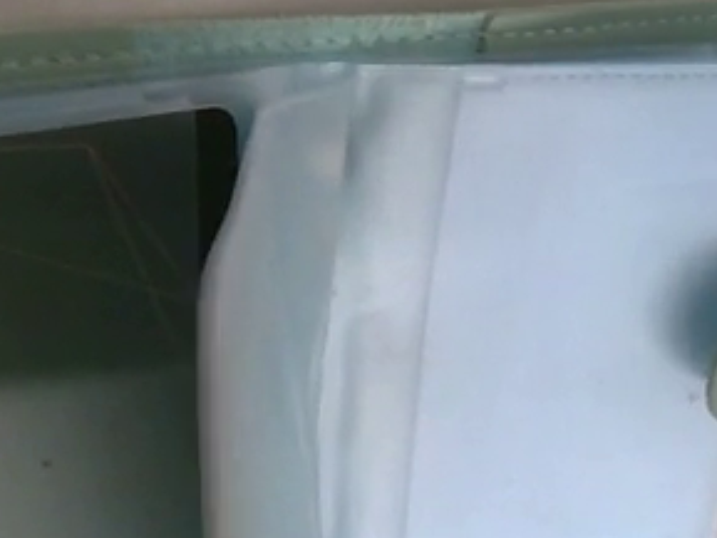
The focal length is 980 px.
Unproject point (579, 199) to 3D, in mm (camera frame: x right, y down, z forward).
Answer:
(28, -9, 129)

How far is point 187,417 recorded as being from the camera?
12.1 cm

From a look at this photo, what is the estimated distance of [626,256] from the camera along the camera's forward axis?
5.32 inches

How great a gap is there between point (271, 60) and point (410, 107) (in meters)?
0.017

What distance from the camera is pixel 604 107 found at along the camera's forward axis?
124 millimetres

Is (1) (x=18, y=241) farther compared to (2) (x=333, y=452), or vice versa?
(2) (x=333, y=452)

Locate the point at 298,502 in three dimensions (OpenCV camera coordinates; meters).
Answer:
(-0.008, 0.030, 0.126)

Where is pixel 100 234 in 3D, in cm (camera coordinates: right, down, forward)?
(-2.9, -0.4, 10.7)

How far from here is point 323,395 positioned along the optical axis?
0.422 feet

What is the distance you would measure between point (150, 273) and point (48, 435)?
0.079 feet

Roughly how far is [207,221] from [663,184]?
0.199 feet

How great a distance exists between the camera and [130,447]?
119mm

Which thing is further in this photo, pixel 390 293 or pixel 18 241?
pixel 390 293

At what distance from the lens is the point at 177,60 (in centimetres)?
10.7

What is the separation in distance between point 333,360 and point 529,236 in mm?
30

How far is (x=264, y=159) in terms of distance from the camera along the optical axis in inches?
4.35

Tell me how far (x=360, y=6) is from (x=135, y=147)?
3.3 centimetres

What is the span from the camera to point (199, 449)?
12.3cm

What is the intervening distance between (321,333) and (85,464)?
3.4 cm

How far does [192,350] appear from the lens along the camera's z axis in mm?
117

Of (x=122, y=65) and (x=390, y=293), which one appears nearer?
(x=122, y=65)
